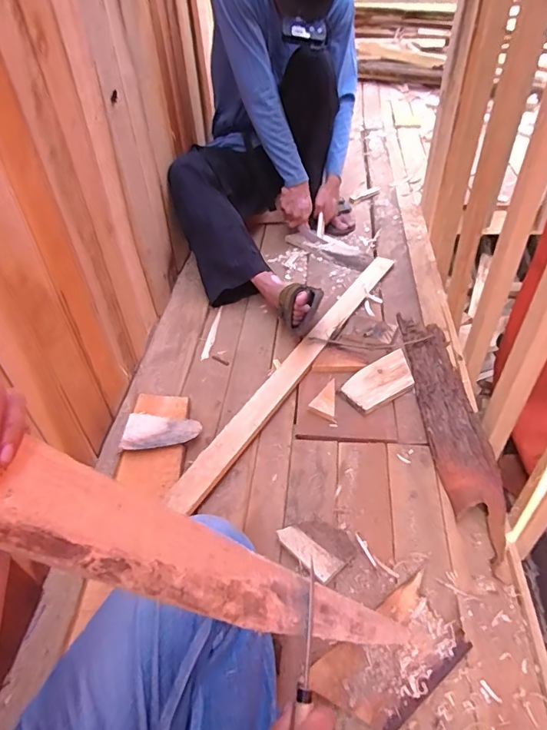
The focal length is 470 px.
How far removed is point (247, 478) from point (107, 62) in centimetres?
80.6

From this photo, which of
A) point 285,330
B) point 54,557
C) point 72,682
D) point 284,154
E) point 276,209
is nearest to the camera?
point 54,557

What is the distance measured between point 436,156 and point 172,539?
4.597ft

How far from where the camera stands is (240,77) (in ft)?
4.089

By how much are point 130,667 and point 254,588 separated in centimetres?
15.9

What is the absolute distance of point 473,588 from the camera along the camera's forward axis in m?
0.698

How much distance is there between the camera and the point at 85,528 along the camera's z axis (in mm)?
289

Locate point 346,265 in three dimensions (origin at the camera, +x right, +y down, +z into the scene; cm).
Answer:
(20.3, -27.8, 132.5)

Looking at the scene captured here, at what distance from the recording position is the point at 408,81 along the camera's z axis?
2.482m

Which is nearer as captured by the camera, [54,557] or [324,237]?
[54,557]

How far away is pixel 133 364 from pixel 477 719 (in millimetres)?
848

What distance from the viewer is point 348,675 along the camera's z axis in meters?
0.622

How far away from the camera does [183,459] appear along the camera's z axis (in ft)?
2.870

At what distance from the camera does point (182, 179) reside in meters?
1.196

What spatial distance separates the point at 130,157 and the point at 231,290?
37.0 centimetres

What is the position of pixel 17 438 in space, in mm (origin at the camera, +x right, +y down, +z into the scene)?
(-142, 41, 262)

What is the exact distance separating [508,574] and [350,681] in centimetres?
28.3

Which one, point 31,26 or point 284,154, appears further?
point 284,154

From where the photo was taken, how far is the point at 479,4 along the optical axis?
1.086m

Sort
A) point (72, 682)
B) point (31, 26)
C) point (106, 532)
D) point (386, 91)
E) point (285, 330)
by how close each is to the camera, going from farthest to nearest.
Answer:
1. point (386, 91)
2. point (285, 330)
3. point (31, 26)
4. point (72, 682)
5. point (106, 532)

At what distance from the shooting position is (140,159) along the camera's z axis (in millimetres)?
1053

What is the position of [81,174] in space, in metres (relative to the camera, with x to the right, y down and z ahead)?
(-0.329, -0.327, 0.810)
